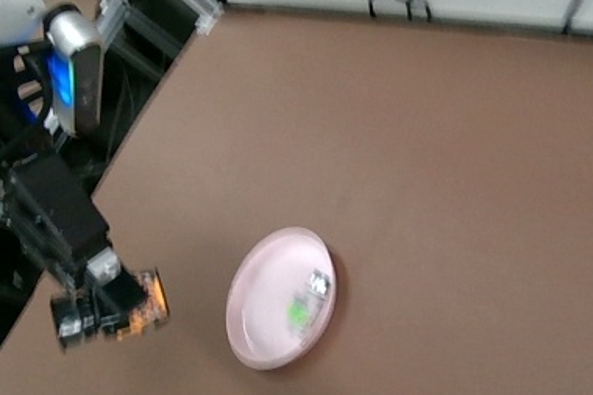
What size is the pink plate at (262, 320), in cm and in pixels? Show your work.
Actual size ~ 18.5 cm
Edges: (248, 366), (314, 233)
Apparent size = sqrt((314 - 248)**2 + (366 - 233)**2) = 148 px
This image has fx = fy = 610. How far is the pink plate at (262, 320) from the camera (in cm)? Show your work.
Distance from the camera = focal length * actual size / apparent size = 610 * 18.5 / 148 = 76.2 cm
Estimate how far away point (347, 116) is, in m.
0.87
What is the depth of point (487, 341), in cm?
59.8
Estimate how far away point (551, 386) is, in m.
0.54
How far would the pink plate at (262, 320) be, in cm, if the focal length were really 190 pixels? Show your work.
Distance from the camera = focal length * actual size / apparent size = 190 * 18.5 / 148 = 23.8 cm
